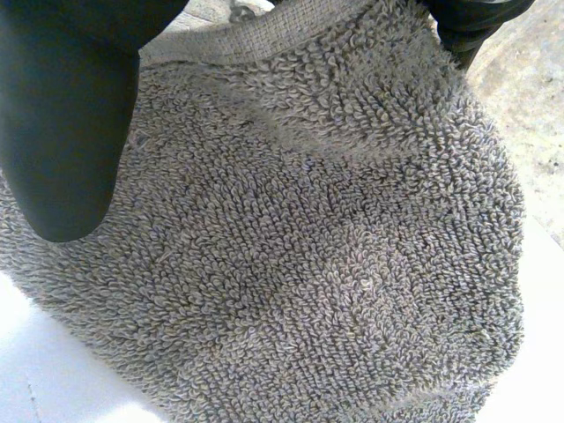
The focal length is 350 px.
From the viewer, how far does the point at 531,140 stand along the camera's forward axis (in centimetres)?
57.8

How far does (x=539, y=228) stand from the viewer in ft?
1.860

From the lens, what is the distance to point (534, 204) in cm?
58.6

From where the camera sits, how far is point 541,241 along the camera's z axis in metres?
0.521

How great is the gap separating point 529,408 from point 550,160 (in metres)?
0.491

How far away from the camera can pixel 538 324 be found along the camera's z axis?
0.308m

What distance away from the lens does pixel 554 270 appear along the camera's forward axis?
455 millimetres

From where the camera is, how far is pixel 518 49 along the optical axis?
575 millimetres

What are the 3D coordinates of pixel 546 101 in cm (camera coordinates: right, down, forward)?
(43.5, -17.4, 55.8)

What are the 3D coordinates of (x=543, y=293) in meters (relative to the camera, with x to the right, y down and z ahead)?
(0.283, 0.090, 0.368)

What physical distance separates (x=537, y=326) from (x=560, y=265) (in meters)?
0.259

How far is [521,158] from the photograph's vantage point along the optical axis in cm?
59.0

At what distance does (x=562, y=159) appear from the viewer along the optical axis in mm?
553

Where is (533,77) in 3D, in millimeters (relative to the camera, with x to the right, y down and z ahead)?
(419, -215, 566)
